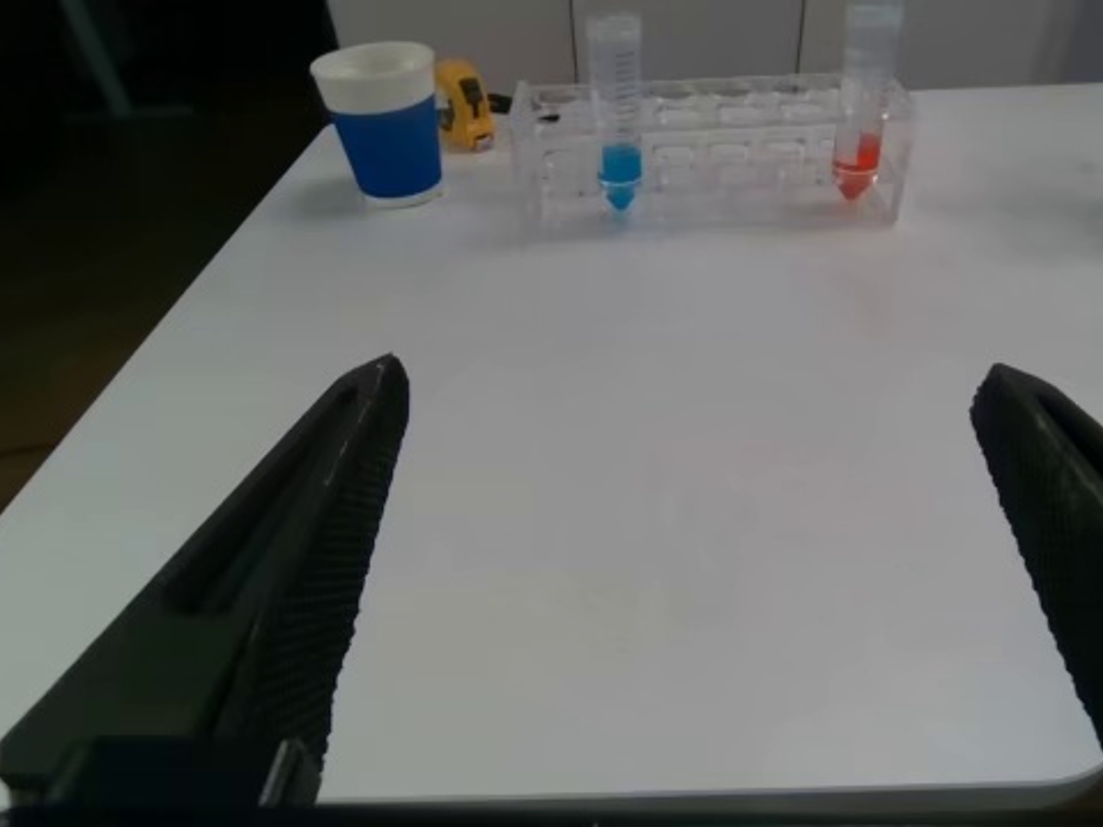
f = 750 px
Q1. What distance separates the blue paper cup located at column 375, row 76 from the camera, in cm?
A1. 45.0 cm

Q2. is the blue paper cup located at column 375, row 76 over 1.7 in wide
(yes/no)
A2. yes

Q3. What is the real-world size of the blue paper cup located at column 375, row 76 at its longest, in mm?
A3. 106 mm

